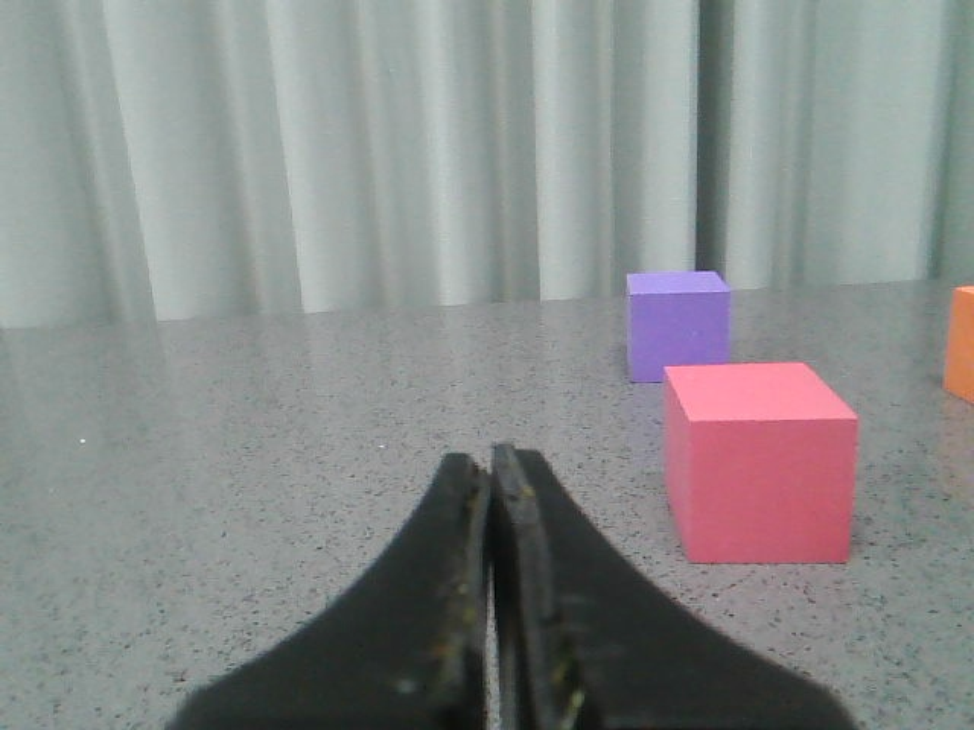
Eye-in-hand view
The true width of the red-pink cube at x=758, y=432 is 3.0 inches.
